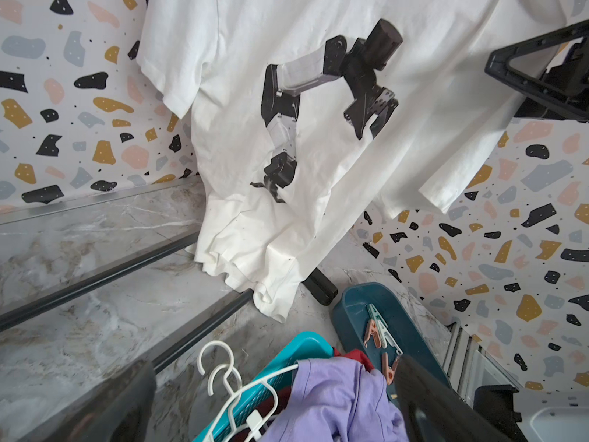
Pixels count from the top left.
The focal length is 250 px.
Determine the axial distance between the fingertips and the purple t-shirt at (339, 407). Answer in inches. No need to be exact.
5 inches
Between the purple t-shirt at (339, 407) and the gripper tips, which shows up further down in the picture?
the purple t-shirt at (339, 407)
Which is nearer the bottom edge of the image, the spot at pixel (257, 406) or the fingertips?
the spot at pixel (257, 406)
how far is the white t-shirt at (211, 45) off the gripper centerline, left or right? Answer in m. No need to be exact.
left: 0.09 meters
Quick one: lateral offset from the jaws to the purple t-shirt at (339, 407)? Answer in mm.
right: 78 millimeters
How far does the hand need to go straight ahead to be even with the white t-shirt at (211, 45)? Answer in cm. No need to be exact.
35 centimeters
